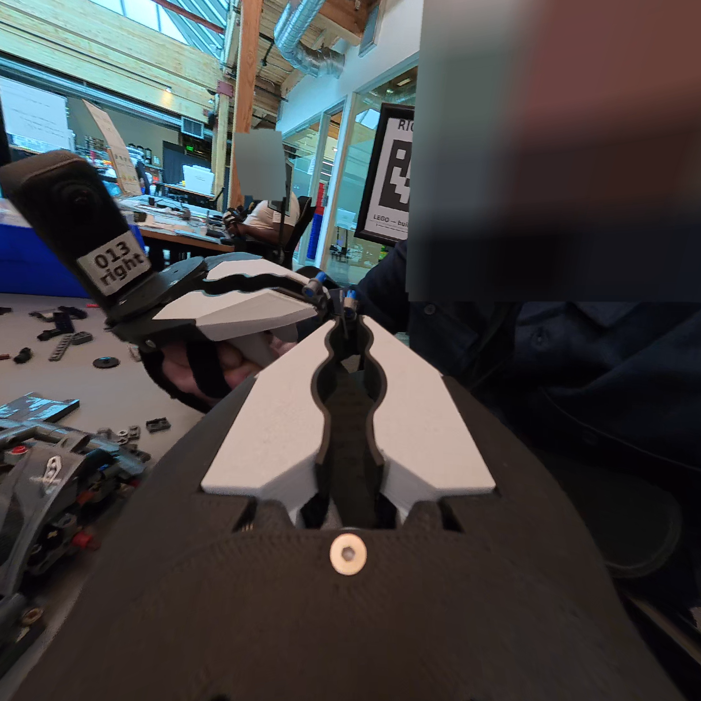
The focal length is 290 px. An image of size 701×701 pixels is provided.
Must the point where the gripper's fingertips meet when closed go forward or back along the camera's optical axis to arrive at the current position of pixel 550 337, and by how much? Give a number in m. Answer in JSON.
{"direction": "forward", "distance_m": 0.119}

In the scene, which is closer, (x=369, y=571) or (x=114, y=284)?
(x=369, y=571)

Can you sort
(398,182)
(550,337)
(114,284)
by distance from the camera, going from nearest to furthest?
(114,284)
(550,337)
(398,182)

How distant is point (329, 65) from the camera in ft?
12.680

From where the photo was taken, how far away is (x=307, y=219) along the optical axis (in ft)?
7.406

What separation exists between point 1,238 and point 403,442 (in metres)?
0.611

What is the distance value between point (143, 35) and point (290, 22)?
3986mm

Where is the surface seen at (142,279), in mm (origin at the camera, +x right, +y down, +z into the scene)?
(-156, -53, 220)

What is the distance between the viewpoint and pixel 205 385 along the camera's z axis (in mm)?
186

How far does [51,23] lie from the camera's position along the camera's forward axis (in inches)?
177.39

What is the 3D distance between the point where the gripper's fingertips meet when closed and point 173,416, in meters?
0.241

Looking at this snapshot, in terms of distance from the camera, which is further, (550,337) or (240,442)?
(550,337)

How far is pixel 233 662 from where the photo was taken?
39 mm

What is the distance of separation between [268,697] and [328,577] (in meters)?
0.014

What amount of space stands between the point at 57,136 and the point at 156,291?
5.749 metres

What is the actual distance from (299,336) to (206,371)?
0.221 meters

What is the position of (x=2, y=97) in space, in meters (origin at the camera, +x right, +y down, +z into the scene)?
(-4.095, -2.977, 3.464)

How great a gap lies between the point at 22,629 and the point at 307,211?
2380 mm

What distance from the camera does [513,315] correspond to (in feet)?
1.001

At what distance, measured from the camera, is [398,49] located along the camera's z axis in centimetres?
298.3

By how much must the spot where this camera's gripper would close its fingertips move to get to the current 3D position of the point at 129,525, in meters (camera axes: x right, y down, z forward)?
(-0.043, 0.049, -0.095)

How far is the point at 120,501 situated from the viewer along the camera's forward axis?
207 millimetres

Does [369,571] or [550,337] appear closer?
[369,571]

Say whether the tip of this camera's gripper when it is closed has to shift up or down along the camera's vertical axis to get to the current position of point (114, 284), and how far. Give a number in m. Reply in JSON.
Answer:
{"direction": "up", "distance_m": 0.030}

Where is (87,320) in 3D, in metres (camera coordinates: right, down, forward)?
(-0.375, -0.042, 0.420)

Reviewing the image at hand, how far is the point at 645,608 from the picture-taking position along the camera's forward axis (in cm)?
16.9

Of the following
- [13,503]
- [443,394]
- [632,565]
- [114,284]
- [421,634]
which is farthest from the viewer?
[114,284]
